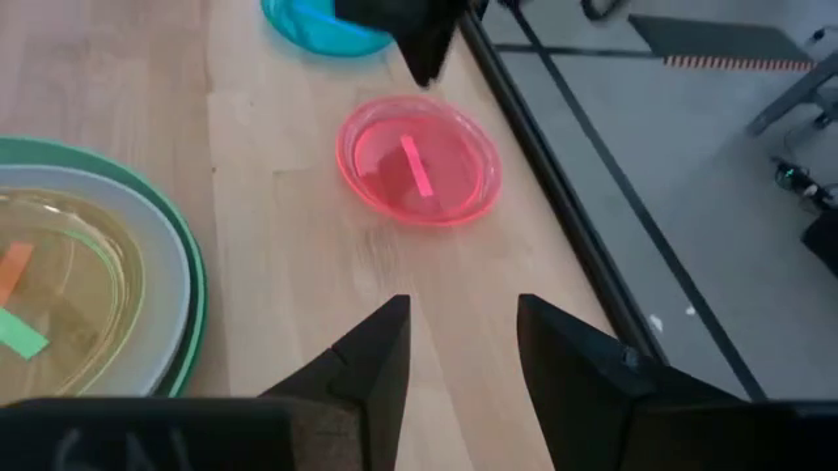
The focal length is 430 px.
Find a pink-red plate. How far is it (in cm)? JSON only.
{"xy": [419, 161], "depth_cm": 40.5}
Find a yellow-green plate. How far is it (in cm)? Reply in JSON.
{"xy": [53, 280], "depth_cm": 24.5}
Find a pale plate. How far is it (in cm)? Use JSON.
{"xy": [159, 249], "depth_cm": 25.5}
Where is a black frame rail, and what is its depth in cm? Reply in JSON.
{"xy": [563, 196], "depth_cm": 40.6}
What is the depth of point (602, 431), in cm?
6.5
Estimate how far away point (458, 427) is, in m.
0.288
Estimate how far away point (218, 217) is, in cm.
32.6
